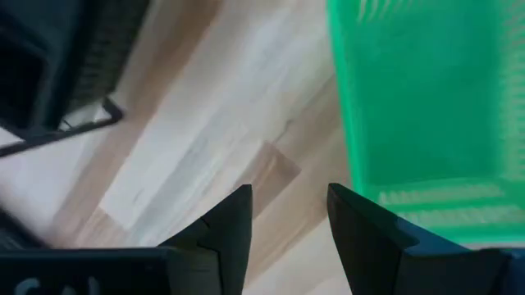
| sideways alignment to the green basket near (x=429, y=52) | 101mm to the right |
| axial distance tip to the green basket near (x=429, y=52) | 95mm |
